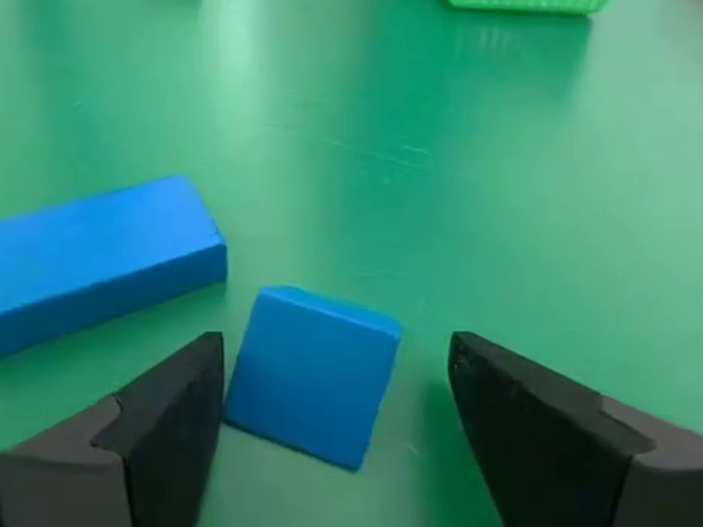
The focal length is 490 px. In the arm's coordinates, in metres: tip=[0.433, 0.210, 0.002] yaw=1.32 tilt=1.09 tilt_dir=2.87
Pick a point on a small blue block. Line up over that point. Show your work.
Small blue block: pixel (314, 370)
Going straight down, the gripper lands at: (334, 349)
Gap right in the image ≈ -0.005 m
Gap up in the image ≈ -0.008 m
Image right, in the arm's axes = (cos(yaw), sin(yaw)) = (cos(1.32), sin(1.32)) = (0.248, 0.969)
Image up, in the arm's axes = (-sin(yaw), cos(yaw)) = (-0.969, 0.248)
Move = gap right · image right + gap up · image up = -0.005 · (0.248, 0.969) + (-0.008) · (-0.969, 0.248) = (0.007, -0.007) m
New position = tip + move = (0.433, 0.210) + (0.007, -0.007) = (0.440, 0.203) m
Distance to move = √(0.007² + (-0.007)²) = 0.010 m
Lined up before moving (within 0.02 m)? 0.010 < 0.02, so yes
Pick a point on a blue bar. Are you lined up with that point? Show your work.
Blue bar: pixel (80, 265)
Going straight down, the gripper lands at: (334, 349)
Gap right in the image ≈ -0.055 m
Gap up in the image ≈ 0.011 m
Image right, in the arm's axes = (cos(yaw), sin(yaw)) = (cos(1.32), sin(1.32)) = (0.248, 0.969)
Image up, in the arm's axes = (-sin(yaw), cos(yaw)) = (-0.969, 0.248)
Move = gap right · image right + gap up · image up = -0.055 · (0.248, 0.969) + 0.011 · (-0.969, 0.248) = (-0.024, -0.051) m
New position = tip + move = (0.433, 0.210) + (-0.024, -0.051) = (0.409, 0.159) m
Distance to move = √((-0.024)² + (-0.051)²) = 0.056 m
Lined up (within 0.02 m)? 0.056 ≥ 0.02, so no
